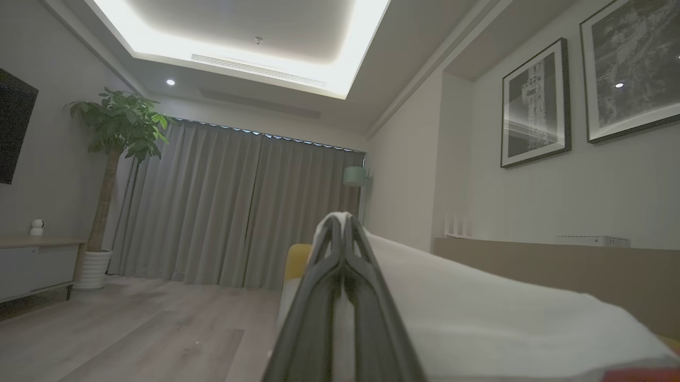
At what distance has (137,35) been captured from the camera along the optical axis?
2.42 m

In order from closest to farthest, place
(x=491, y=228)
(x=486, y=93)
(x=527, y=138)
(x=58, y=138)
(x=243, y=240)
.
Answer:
1. (x=527, y=138)
2. (x=491, y=228)
3. (x=486, y=93)
4. (x=58, y=138)
5. (x=243, y=240)

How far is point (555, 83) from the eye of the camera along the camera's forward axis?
129.6cm

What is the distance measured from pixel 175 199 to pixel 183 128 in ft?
3.14

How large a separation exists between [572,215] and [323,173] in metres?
2.91

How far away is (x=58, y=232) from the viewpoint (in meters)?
2.19

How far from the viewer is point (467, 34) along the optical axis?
1741 millimetres

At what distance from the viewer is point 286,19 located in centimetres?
210.8

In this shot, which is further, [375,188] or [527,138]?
[375,188]

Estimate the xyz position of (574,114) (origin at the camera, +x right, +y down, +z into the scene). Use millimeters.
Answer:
(1131, -423, 1205)

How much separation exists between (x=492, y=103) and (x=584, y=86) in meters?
0.63

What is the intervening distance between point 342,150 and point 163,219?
252.1 centimetres

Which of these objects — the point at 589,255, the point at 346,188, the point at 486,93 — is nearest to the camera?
the point at 589,255

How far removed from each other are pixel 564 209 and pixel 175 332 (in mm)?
2460

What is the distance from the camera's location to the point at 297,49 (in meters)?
2.43

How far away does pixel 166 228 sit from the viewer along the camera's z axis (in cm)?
322.1

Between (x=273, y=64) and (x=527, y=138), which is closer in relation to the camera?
(x=527, y=138)

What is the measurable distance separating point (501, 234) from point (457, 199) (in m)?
0.41

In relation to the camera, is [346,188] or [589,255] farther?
[346,188]

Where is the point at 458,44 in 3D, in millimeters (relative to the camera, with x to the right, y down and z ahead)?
(857, -1146, 1841)

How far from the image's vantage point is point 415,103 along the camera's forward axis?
237.9cm

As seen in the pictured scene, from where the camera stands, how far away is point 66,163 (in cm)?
219.8

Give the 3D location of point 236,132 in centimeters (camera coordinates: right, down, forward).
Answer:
(-139.8, -94.5, 351.0)
